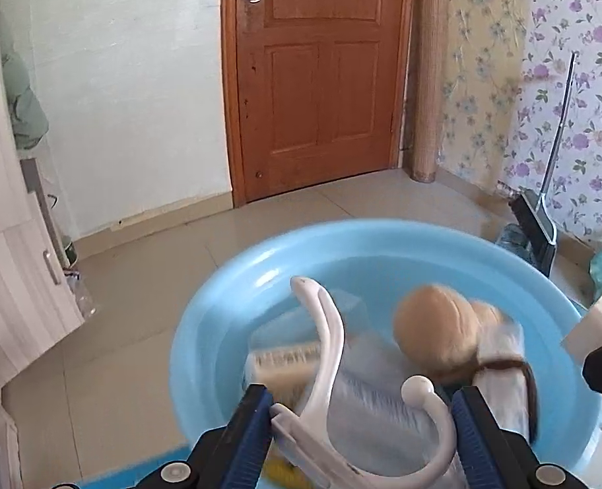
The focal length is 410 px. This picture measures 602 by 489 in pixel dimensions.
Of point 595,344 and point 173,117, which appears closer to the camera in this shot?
point 595,344

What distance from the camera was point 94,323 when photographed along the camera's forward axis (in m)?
1.151

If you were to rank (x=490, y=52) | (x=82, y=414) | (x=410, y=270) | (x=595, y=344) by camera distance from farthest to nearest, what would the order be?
(x=490, y=52) → (x=82, y=414) → (x=410, y=270) → (x=595, y=344)

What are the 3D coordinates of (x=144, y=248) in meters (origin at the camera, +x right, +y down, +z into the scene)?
(-0.604, 0.004, 1.479)

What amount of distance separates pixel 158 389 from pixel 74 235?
808 mm

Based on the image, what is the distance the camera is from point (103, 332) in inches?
43.79

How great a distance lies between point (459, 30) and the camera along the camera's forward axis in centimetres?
152.2

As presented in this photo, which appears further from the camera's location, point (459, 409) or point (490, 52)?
point (490, 52)

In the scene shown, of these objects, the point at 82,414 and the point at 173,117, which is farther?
the point at 173,117

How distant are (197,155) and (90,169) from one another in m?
0.428

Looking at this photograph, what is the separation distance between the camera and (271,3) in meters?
1.354

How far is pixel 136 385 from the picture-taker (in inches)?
37.49

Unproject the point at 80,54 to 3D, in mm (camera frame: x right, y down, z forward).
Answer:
(-762, -652, 1118)

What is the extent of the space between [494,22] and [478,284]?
5.132 feet

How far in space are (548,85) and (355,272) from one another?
1413 millimetres

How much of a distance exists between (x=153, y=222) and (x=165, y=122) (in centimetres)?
39.2

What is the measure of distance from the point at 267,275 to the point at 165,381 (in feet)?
2.681

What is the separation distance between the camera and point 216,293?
0.257 metres

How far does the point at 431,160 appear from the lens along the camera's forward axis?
1861mm

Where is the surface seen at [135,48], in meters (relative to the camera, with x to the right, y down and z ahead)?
(-0.591, -0.686, 1.214)

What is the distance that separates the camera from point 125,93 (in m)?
1.275

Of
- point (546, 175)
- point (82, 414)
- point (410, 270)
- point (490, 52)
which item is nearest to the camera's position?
point (410, 270)

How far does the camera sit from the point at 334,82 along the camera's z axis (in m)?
1.654
